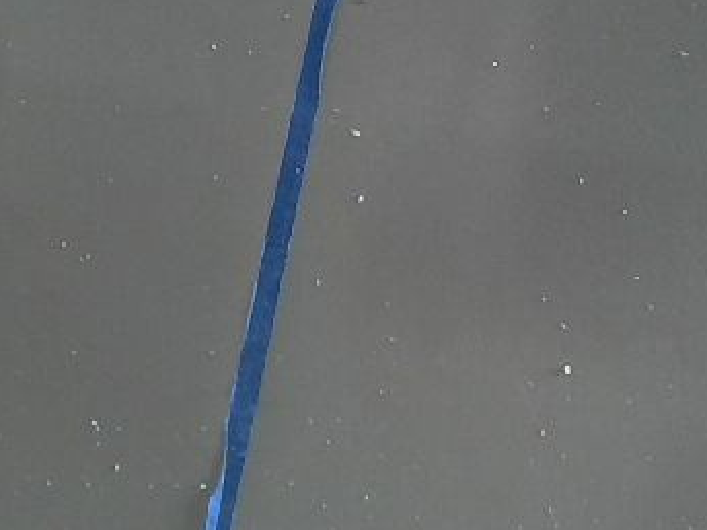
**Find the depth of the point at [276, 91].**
About 0.349 metres

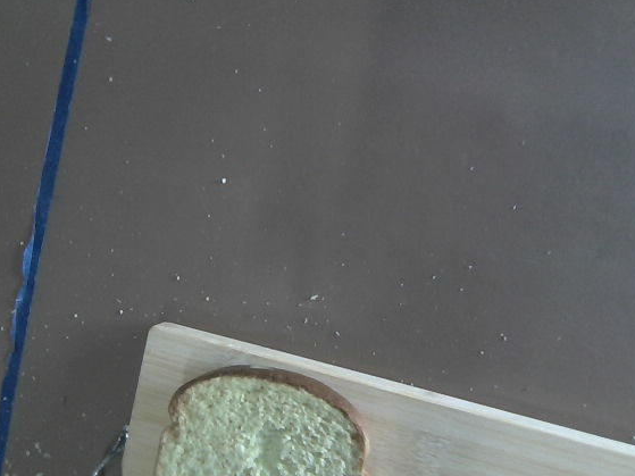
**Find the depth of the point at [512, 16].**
About 0.276 metres

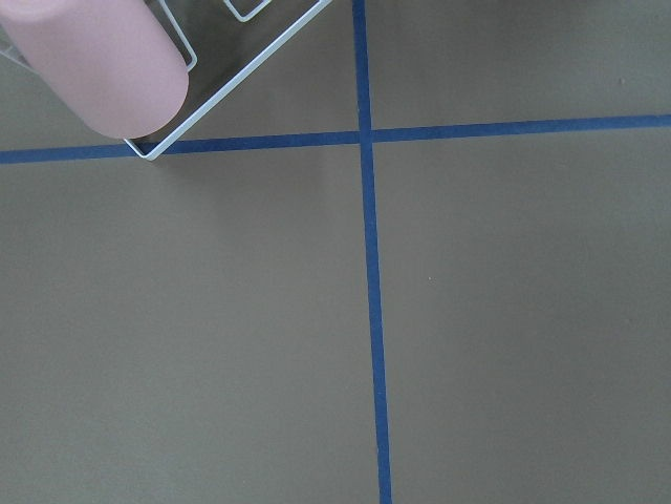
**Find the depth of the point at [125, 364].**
About 0.390 metres

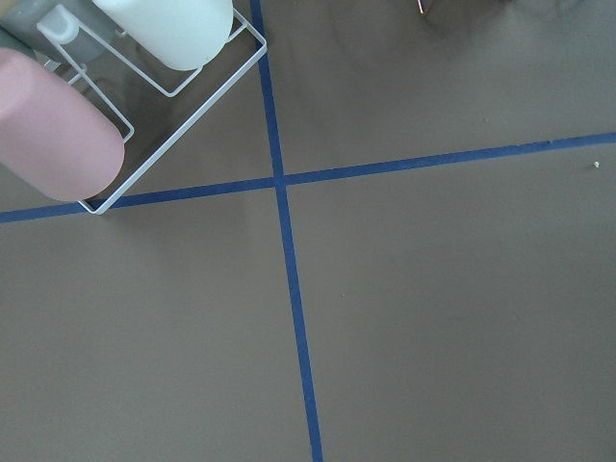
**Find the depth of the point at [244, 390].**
About 0.415 metres

